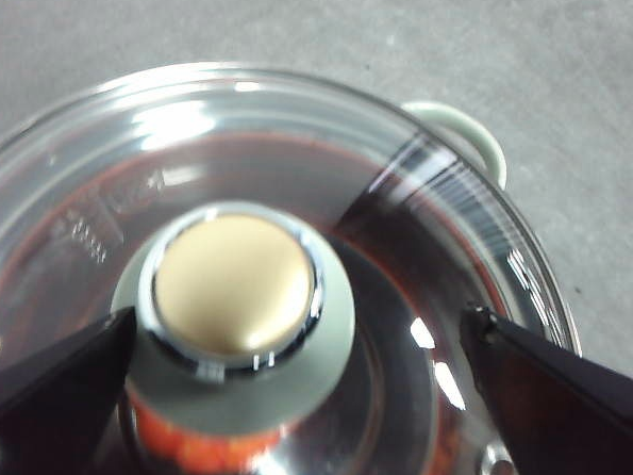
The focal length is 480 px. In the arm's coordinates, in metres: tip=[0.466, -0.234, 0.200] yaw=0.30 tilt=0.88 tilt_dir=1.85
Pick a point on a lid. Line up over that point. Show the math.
Lid: pixel (215, 179)
Going straight down, the gripper lands at: (300, 320)
Offset right in the picture ≈ -0.038 m
Offset up in the picture ≈ 0.088 m
Picture right, in the arm's axes = (cos(yaw), sin(yaw)) = (cos(0.30), sin(0.30)) = (0.955, 0.296)
Picture up, in the arm's axes = (-sin(yaw), cos(yaw)) = (-0.296, 0.955)
Move = offset right × picture right + offset up × picture up = -0.038 × (0.955, 0.296) + 0.088 × (-0.296, 0.955) = (-0.062, 0.073) m
New position = tip + move = (0.466, -0.234) + (-0.062, 0.073) = (0.404, -0.161) m
Distance to move = √((-0.062)² + 0.073²) = 0.096 m
Already lined up (within 0.02 m)? 0.096 ≥ 0.02, so no
